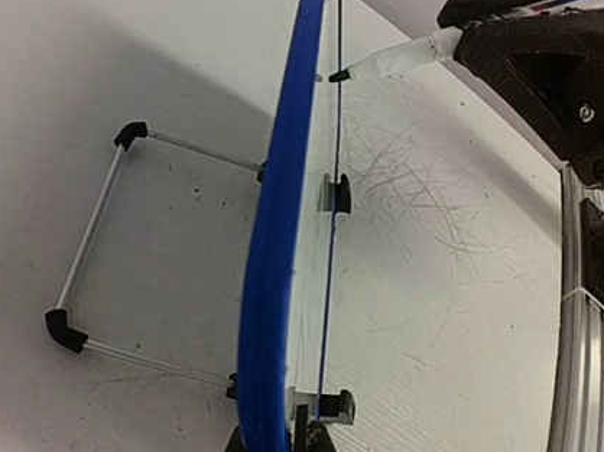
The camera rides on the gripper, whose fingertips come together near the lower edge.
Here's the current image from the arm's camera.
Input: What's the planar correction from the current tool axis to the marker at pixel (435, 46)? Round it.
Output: 5 cm right, then 6 cm up.
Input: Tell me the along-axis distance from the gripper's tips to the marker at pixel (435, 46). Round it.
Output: 9 cm.
